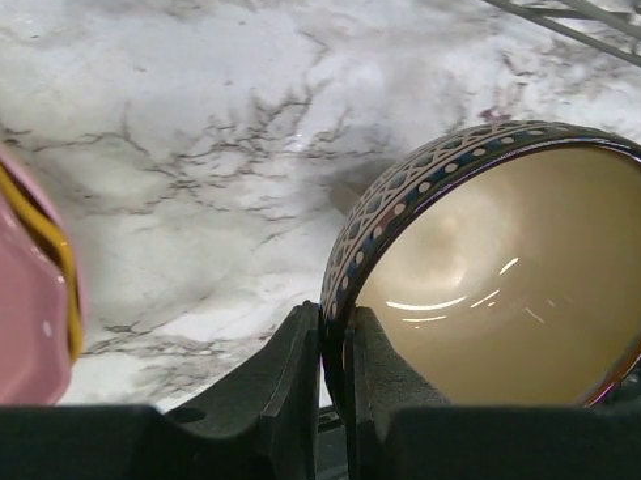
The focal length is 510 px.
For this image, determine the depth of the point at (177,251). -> About 292 millimeters from the camera.
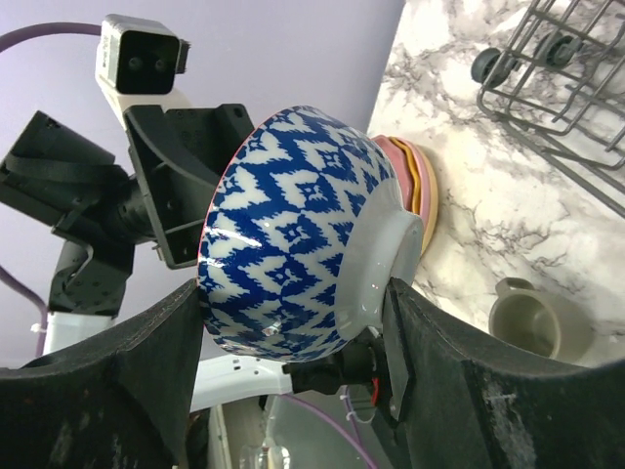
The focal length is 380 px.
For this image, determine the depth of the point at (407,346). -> About 124 millimeters from the camera.
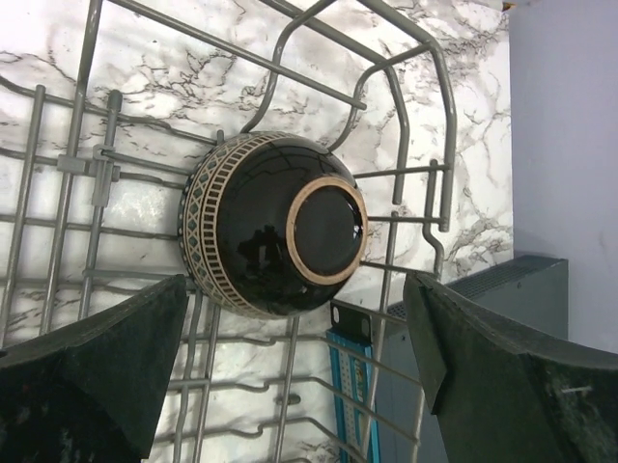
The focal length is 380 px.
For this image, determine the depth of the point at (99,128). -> About 190 millimeters from the camera.
